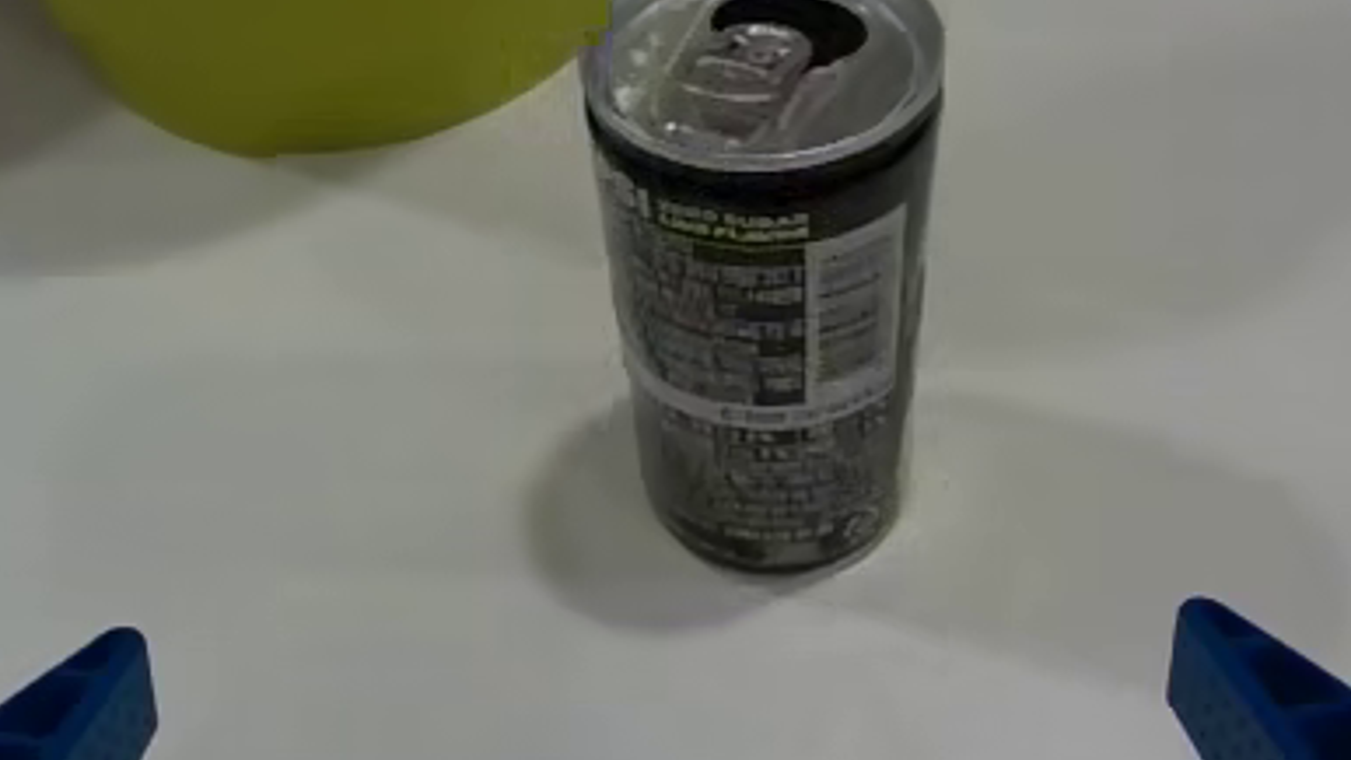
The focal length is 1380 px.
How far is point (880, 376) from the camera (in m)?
0.22
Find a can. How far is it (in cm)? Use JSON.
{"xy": [764, 166], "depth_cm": 18.1}
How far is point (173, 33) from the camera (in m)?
0.32
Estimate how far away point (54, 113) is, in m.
0.37
